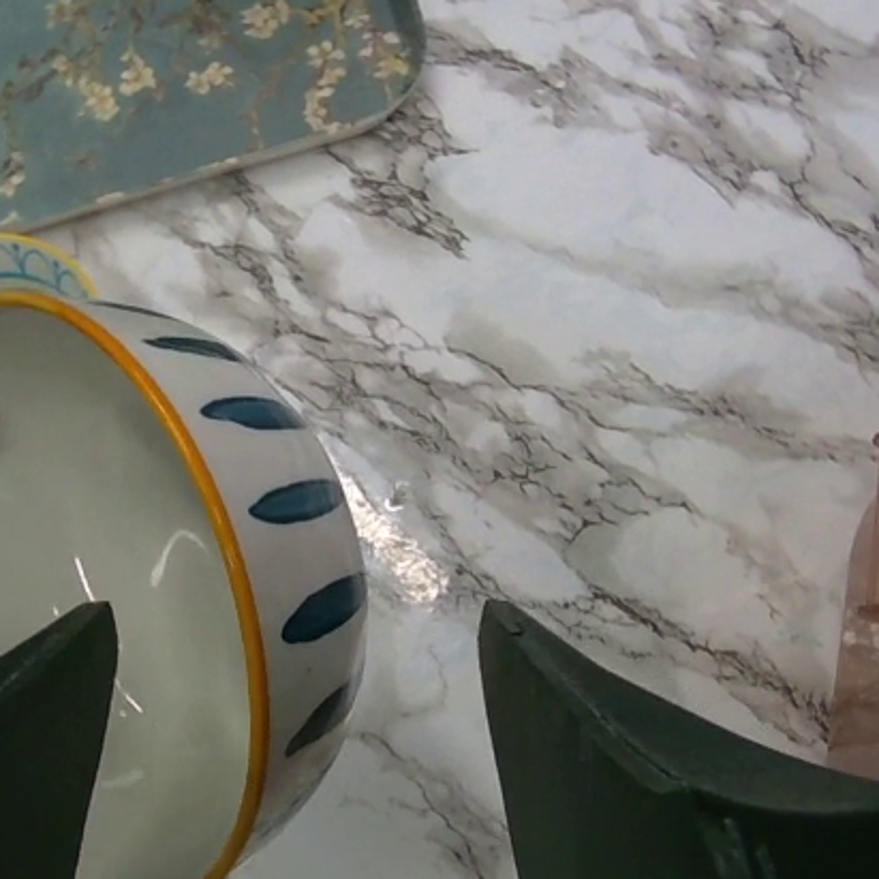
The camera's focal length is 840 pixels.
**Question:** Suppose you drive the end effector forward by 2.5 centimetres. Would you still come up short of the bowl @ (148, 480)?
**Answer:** Yes.

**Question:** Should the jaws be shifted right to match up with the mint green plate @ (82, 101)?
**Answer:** No.

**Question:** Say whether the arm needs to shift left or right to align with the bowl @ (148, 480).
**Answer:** Left.

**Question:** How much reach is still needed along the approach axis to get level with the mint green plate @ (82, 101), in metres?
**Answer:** 0.370 metres.

